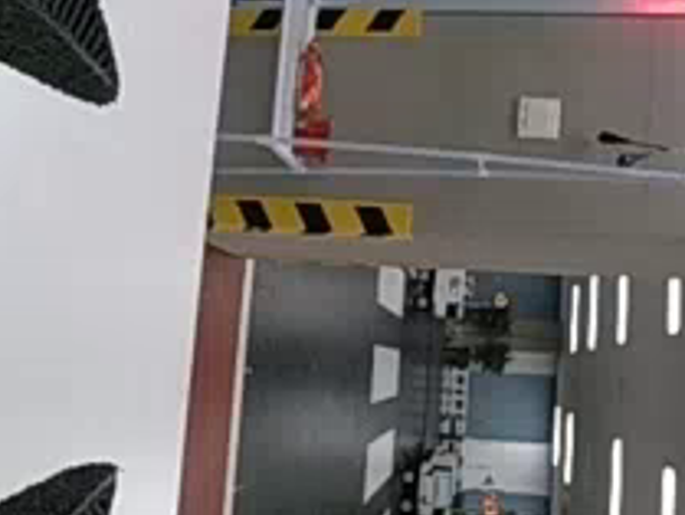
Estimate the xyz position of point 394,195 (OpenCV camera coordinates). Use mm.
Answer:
(163, -187, 2154)

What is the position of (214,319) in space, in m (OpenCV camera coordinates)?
(-0.490, 0.245, 2.808)

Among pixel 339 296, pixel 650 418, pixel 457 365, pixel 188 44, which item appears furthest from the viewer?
pixel 457 365

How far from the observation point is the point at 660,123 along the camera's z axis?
202.3 centimetres

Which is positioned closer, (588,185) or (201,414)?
(588,185)

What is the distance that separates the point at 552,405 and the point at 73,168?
12.88 meters

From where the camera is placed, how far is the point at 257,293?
3319 millimetres

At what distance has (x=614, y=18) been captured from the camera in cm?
210.9

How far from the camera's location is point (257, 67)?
230.0 centimetres

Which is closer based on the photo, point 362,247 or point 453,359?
point 362,247

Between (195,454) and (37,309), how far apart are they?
2394 mm

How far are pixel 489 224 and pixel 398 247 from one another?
426mm

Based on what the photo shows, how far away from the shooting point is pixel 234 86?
2306mm

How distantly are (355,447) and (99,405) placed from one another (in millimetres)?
5755

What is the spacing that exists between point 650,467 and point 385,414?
2.74 meters

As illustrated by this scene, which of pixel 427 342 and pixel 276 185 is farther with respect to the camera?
pixel 427 342

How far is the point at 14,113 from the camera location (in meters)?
0.38

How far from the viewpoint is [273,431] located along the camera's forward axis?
366.8 cm

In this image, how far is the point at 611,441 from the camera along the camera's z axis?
28.398 ft

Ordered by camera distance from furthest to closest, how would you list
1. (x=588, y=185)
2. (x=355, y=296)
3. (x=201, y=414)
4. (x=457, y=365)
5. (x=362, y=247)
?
(x=457, y=365) → (x=355, y=296) → (x=201, y=414) → (x=362, y=247) → (x=588, y=185)

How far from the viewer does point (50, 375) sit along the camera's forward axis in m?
0.41

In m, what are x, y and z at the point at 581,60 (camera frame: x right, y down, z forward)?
(0.724, -0.593, 2.107)

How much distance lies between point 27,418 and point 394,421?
8.03 meters
